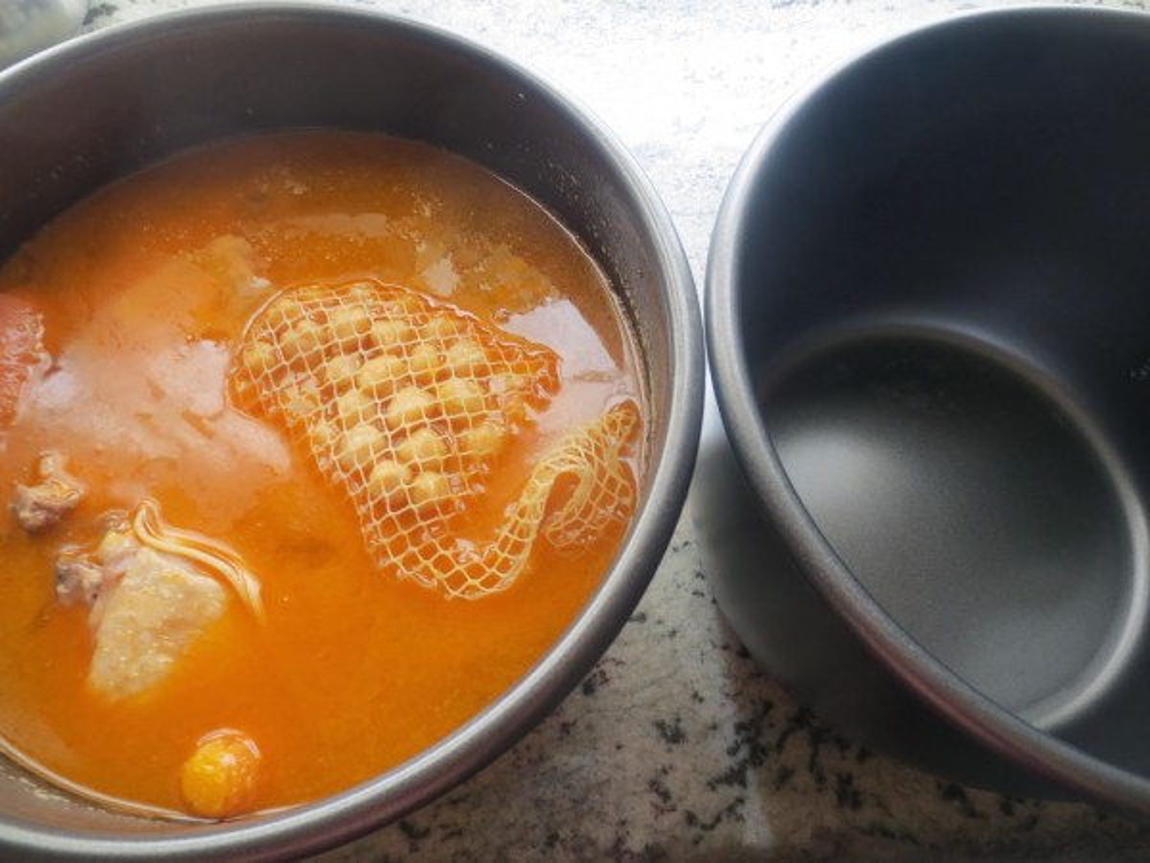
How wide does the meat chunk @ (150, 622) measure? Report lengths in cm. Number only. 3.0
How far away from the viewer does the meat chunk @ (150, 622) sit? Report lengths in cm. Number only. 44.0
